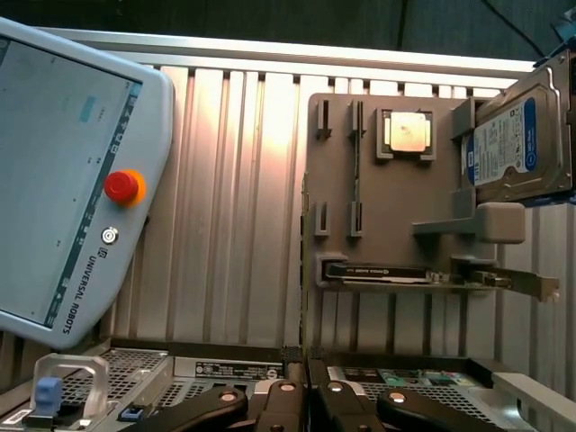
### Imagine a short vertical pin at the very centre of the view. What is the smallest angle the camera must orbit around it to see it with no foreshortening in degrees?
About 85°

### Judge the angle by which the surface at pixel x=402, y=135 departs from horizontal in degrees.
About 2°

